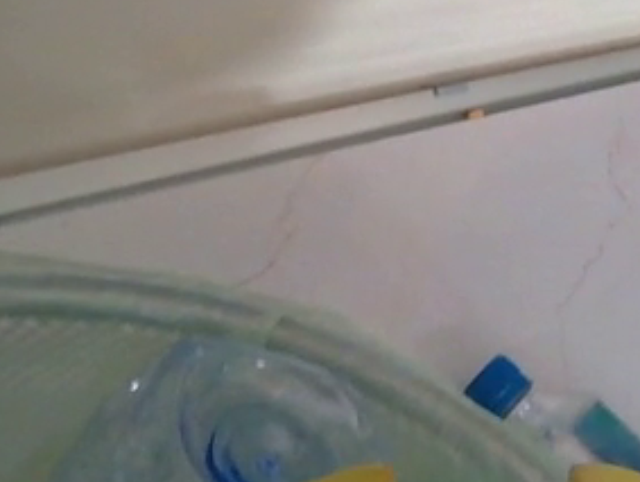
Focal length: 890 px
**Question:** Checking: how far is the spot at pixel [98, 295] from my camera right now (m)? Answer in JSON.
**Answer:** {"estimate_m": 0.170}

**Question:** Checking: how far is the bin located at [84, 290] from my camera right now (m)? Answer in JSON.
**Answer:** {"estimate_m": 0.170}

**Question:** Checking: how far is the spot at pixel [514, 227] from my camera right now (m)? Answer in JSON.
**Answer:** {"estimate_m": 0.531}

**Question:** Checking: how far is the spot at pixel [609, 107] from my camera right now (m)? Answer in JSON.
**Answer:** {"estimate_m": 0.590}

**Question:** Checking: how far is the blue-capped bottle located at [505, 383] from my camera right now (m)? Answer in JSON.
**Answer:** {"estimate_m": 0.441}

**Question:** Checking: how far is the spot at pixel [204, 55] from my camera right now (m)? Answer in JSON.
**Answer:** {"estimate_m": 0.486}

